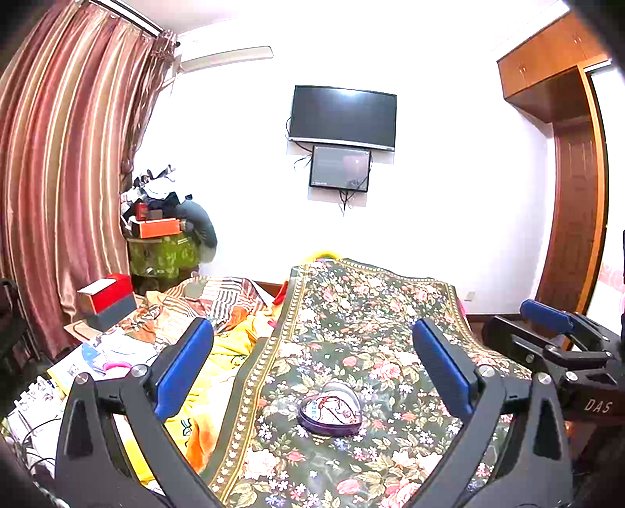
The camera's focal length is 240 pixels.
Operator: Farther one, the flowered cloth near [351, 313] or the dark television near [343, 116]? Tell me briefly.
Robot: I think the dark television.
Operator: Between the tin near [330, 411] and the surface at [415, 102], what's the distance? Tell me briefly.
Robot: I get 188 centimeters.
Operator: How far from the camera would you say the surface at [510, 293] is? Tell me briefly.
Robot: I'd say 165 centimeters.
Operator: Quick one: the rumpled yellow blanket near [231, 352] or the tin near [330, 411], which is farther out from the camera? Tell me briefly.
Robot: The rumpled yellow blanket is the farther one.
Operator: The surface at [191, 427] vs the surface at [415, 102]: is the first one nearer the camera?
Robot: Yes
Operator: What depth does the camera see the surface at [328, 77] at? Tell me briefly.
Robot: That's 142 centimeters.
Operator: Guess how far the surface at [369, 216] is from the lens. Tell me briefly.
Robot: It's about 164 centimeters away.
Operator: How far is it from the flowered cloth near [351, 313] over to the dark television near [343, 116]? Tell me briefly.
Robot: Close to 129 centimeters.
